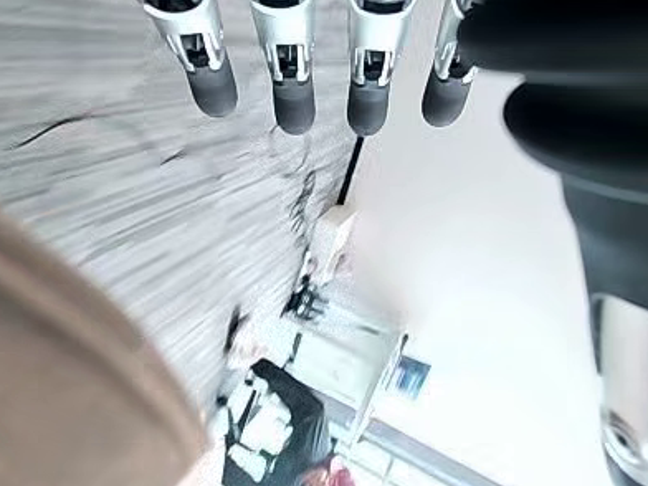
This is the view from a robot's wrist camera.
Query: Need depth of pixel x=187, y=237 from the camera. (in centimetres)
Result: 128.8 centimetres
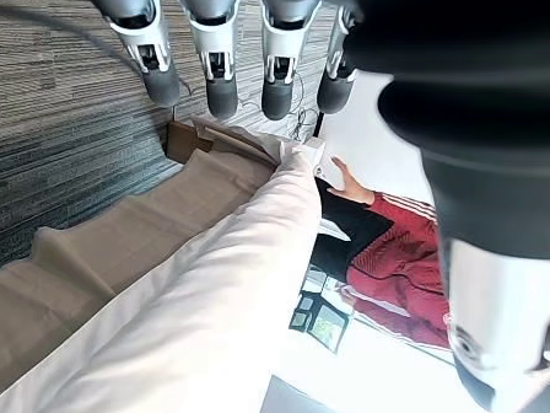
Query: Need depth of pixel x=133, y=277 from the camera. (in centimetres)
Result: 56.8 centimetres
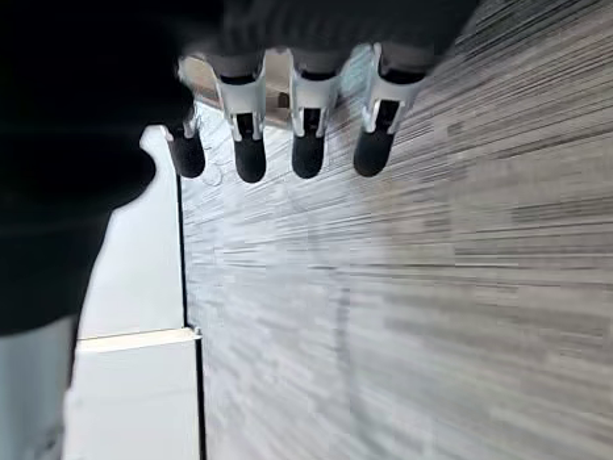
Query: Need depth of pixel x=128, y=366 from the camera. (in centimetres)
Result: 204.4 centimetres
